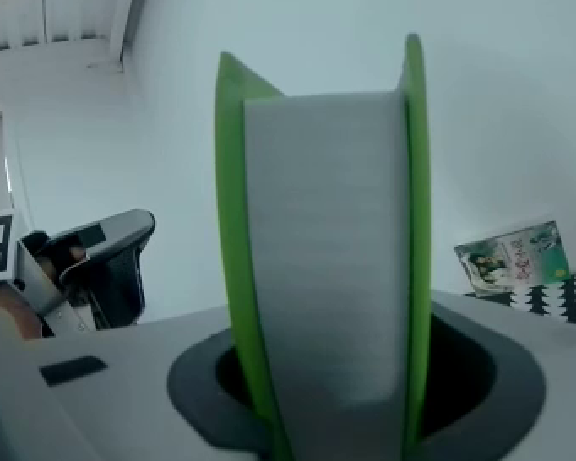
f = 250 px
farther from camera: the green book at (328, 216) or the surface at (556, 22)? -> surface at (556, 22)
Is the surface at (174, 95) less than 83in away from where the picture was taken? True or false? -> True
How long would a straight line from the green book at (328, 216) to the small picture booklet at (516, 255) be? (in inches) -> 21.3
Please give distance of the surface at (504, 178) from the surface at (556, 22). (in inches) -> 11.5
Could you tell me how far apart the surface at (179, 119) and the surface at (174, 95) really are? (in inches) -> 5.4
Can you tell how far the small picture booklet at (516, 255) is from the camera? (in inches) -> 15.1
